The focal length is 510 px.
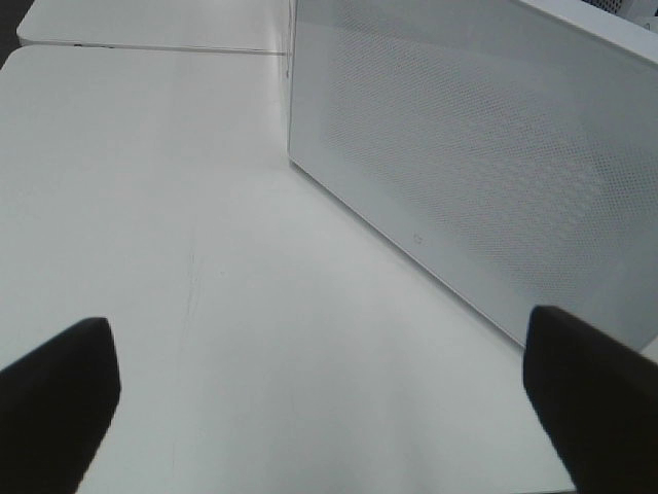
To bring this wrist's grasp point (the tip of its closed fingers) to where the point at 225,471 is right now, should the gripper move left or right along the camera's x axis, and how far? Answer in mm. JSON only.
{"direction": "left", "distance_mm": 67}

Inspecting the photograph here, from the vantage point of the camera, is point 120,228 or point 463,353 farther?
point 120,228

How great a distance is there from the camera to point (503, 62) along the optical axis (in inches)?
11.88

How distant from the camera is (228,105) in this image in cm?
61.3

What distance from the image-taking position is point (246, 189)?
1.702ft

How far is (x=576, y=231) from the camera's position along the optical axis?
1.046 ft

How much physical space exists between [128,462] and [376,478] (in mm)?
166

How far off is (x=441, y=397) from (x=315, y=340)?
10.6 centimetres

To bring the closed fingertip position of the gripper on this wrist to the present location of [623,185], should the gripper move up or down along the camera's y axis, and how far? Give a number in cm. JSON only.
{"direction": "up", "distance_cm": 5.3}

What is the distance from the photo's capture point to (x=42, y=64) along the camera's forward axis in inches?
25.16

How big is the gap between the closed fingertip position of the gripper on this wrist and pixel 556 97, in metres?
0.235

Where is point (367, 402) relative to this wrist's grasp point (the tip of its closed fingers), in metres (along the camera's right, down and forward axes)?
(0.030, 0.101, 0.258)

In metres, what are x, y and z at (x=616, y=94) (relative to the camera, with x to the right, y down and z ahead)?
(0.148, -0.067, 0.263)

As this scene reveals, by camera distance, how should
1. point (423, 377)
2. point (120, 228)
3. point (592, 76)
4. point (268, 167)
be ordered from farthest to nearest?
point (268, 167)
point (120, 228)
point (423, 377)
point (592, 76)

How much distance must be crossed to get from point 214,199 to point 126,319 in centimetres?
14.8

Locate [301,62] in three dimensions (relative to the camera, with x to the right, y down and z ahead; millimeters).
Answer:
(-22, -140, 439)

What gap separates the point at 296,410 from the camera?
0.371 meters

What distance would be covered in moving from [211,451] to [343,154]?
263 mm

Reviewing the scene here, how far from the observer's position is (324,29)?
0.400m

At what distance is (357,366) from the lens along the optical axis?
0.397 meters

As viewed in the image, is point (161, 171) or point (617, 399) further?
point (161, 171)

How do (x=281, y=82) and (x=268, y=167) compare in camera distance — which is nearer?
(x=268, y=167)

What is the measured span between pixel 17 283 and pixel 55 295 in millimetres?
35

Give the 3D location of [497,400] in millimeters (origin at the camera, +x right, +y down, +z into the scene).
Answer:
(129, 134, 388)

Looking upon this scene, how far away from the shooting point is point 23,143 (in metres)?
0.539

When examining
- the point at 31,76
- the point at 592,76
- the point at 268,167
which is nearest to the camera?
the point at 592,76

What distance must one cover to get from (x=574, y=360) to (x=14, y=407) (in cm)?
10.1
